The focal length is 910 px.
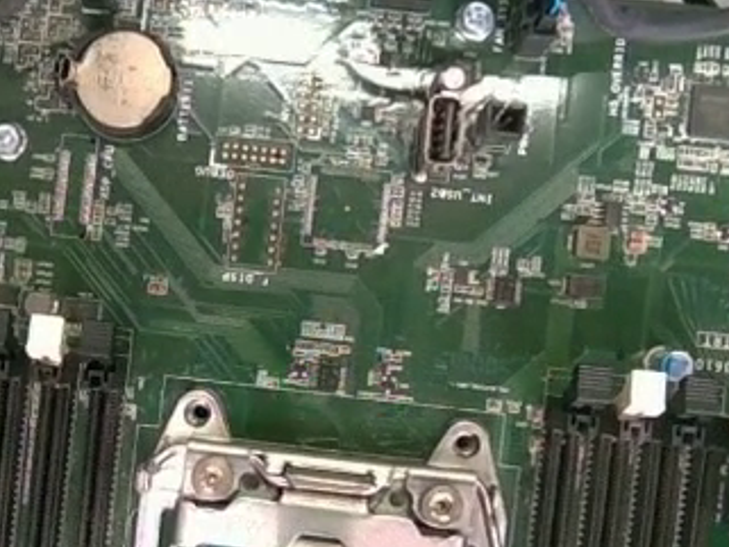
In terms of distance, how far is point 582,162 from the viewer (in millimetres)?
196

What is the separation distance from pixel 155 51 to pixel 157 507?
0.306ft

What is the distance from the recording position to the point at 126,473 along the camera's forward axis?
0.180 meters

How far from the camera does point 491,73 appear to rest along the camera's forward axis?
19.6 cm

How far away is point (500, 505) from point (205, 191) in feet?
0.292

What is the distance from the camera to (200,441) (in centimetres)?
17.9

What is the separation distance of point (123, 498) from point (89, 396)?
22 mm

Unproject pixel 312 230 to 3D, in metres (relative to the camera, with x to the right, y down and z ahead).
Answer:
(-0.011, -0.009, 0.189)

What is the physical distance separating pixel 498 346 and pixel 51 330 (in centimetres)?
9.0

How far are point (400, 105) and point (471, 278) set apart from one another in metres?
0.039

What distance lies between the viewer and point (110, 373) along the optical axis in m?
0.170

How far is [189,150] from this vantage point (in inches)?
7.42

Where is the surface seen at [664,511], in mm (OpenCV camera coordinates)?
(61, 49, 187)

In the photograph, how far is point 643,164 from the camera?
0.197 m

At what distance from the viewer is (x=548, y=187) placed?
0.638 ft

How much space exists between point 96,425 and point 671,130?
0.134m

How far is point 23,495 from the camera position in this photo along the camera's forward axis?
176mm

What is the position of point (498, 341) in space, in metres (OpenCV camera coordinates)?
(0.027, 0.014, 0.190)
